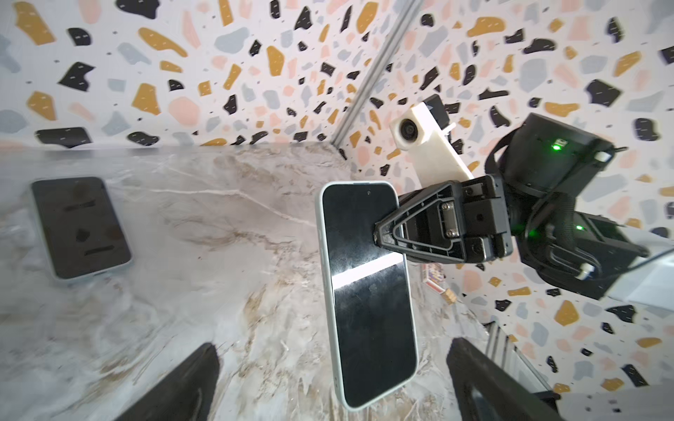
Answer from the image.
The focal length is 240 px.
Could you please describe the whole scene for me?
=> A robotic arm with a black gripper reaches in from the right and holds a dark-screened, phone-like device with a pale edge. A similar device lies flat on the marble-patterned surface to the left. The walls behind are covered in a speckled pattern of orange, black, grey and pink shapes.
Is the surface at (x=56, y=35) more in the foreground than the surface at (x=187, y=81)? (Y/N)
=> Y
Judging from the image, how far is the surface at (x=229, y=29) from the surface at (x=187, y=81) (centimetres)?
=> 11.2 cm
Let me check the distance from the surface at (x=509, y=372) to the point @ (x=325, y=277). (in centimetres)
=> 69.7 cm
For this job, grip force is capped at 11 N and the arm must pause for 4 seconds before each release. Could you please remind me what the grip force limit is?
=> 11 N
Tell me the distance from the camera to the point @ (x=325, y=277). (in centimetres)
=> 16.4 cm
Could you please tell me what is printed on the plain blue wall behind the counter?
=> The wall isn't plain blue; it is pale with a terrazzo-like pattern of scattered coloured shapes.
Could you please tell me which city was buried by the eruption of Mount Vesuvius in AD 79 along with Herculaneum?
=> Pompeii was buried along with Herculaneum in that eruption.
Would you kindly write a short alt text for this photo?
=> A black robotic gripper holds a phone-like device upright over a marble-patterned surface, with a similar device lying nearby.
